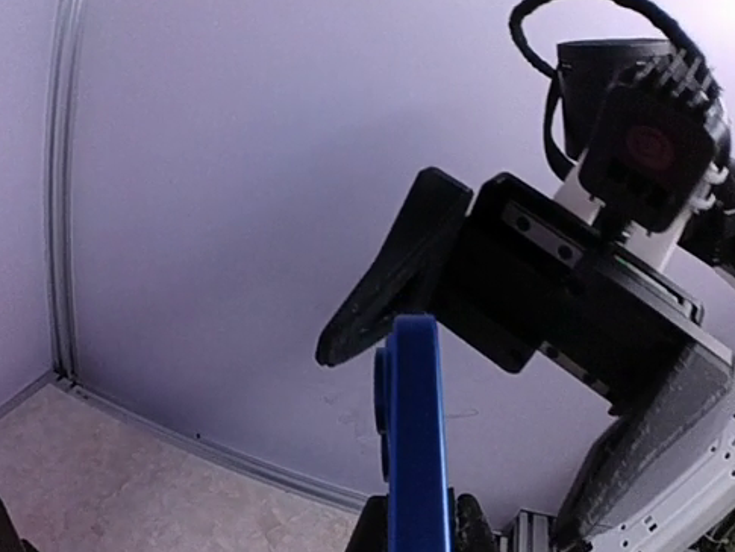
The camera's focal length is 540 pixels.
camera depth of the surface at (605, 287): 171 millimeters.
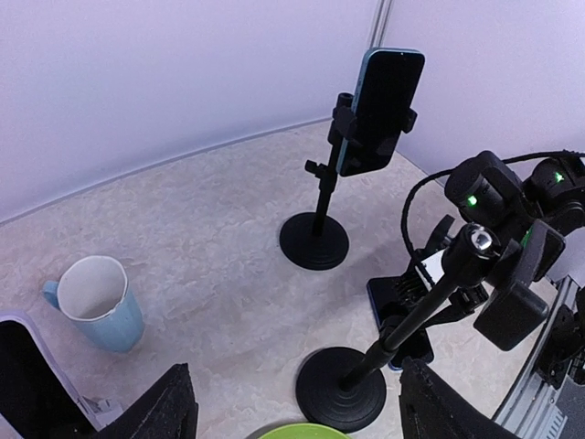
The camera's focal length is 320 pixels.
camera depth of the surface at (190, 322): 394 millimeters.
